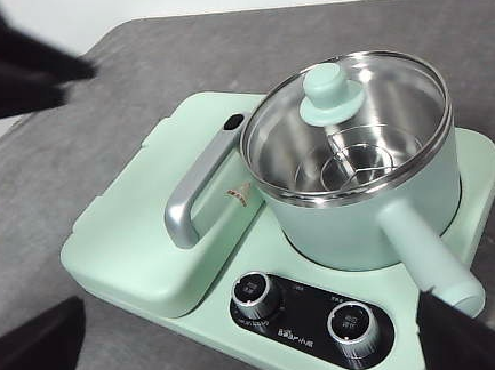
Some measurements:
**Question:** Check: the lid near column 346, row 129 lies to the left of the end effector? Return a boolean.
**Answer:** false

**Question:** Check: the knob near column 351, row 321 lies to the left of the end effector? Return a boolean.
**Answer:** false

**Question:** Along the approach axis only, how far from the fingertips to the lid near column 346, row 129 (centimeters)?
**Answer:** 27.4 centimeters

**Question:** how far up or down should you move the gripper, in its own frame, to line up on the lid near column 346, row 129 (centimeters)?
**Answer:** down by 2.7 centimeters

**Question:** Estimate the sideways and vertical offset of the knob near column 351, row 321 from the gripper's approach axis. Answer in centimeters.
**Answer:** right by 6.9 centimeters; down by 14.2 centimeters

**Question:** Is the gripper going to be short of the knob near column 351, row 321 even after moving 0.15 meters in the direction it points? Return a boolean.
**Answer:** true

